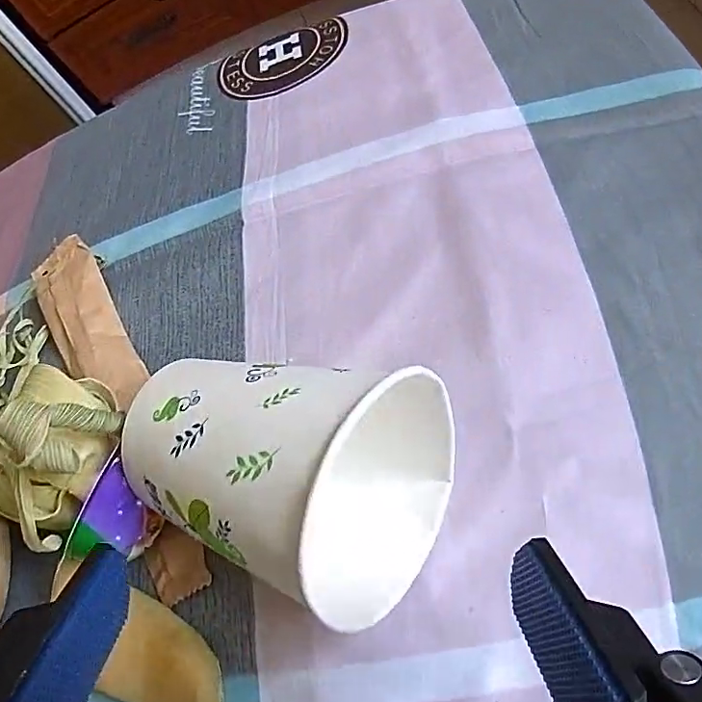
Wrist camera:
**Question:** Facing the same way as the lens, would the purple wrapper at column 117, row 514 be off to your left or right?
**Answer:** left

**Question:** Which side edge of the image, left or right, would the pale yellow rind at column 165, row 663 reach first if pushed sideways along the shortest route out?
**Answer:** left

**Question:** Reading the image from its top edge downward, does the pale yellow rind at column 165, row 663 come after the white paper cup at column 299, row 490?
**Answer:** yes

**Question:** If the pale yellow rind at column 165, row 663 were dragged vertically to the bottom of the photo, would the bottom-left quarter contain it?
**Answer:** yes

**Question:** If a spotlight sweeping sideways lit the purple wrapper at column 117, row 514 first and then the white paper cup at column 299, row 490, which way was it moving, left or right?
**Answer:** right

